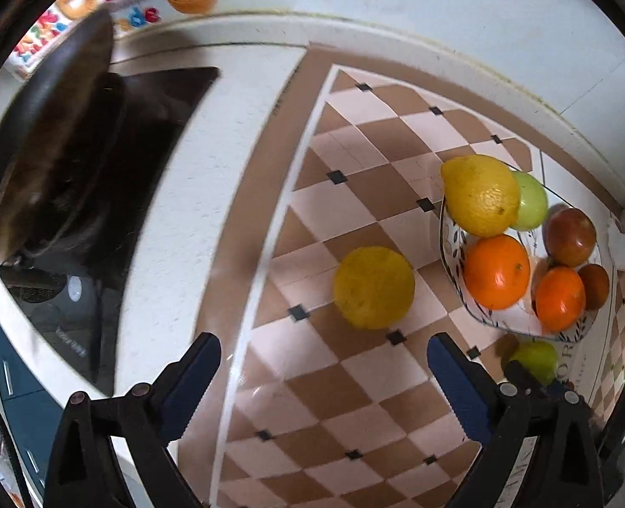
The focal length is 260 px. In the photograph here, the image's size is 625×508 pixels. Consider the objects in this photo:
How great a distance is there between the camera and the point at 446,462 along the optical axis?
162 mm

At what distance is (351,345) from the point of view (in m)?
0.187

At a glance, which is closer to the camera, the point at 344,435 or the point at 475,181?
the point at 475,181

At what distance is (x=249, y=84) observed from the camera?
23.0cm

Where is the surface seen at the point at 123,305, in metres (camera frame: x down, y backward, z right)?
(0.048, -0.197, -0.183)

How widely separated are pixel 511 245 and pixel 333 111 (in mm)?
193

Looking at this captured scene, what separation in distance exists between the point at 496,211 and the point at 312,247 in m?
0.137

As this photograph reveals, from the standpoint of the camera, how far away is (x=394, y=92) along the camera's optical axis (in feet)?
0.730

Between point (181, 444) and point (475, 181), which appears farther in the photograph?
point (181, 444)

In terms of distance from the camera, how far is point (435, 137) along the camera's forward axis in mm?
213

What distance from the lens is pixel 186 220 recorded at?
0.680 feet

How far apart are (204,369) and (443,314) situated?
0.586ft

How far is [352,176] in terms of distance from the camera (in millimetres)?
208

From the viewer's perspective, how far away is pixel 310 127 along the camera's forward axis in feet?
0.712

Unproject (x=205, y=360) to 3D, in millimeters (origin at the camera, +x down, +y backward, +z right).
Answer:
(42, -90, -43)

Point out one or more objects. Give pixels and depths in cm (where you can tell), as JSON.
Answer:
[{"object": "patterned plate", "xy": [453, 242], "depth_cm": 17.7}, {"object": "yellow lemon", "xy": [374, 288]}, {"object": "green apple", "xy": [532, 201], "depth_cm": 14.5}, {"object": "checkered table", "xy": [362, 399], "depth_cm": 17.9}, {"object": "dark pan", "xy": [58, 149]}, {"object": "reddish apple", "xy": [571, 237]}]

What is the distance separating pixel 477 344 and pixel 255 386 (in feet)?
0.626

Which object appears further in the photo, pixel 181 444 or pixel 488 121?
pixel 488 121
